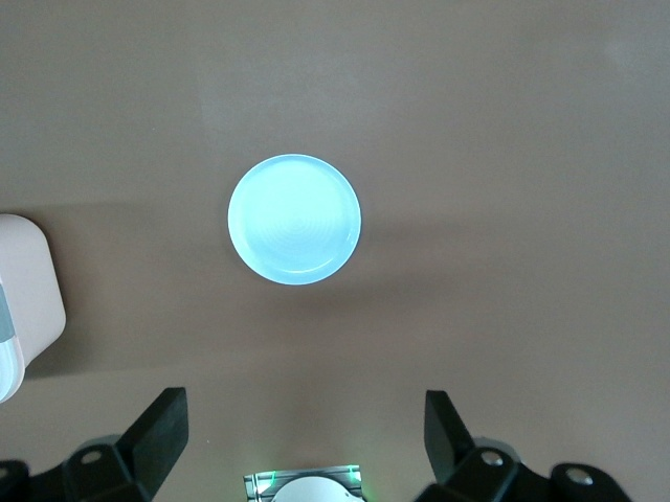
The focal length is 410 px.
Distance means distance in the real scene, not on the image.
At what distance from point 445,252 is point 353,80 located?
276 millimetres

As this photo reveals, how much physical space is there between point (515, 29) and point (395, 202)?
10.86 inches

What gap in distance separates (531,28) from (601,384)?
0.56 metres

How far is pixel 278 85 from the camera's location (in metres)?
0.54

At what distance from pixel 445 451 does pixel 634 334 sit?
0.69 metres

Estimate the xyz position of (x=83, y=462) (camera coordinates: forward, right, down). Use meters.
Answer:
(0.102, -0.065, 0.054)

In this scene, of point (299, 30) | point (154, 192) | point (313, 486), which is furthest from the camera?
point (313, 486)

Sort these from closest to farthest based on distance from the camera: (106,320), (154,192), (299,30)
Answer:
1. (299,30)
2. (154,192)
3. (106,320)

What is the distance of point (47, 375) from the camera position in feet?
2.05

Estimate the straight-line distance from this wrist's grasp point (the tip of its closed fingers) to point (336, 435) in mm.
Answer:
564

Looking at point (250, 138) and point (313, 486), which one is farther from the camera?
point (313, 486)

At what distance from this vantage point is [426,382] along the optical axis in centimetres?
65.3

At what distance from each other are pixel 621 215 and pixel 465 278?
0.818 ft

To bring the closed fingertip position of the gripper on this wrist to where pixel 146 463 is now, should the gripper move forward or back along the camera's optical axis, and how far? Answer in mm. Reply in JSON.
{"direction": "back", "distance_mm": 47}

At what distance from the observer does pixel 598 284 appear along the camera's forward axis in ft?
2.05

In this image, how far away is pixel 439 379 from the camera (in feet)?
2.14

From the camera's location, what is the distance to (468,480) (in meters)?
0.10

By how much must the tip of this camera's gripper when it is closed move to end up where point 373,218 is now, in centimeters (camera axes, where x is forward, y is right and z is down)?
(42.1, 6.2, -11.0)

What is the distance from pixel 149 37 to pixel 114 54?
5.1cm

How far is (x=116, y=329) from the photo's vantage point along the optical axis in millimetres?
611

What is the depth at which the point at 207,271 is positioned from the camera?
0.59 metres

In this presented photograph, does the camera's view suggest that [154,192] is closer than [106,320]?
Yes

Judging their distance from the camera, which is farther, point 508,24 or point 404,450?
point 404,450

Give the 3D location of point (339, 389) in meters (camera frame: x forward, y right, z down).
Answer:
(0.650, 0.003, 0.220)

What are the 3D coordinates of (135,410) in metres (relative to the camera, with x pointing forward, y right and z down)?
(0.645, -0.325, 0.254)

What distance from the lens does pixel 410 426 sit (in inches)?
26.49

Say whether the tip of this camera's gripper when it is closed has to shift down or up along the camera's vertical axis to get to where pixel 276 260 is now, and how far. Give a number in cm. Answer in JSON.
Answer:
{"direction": "up", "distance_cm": 4.8}
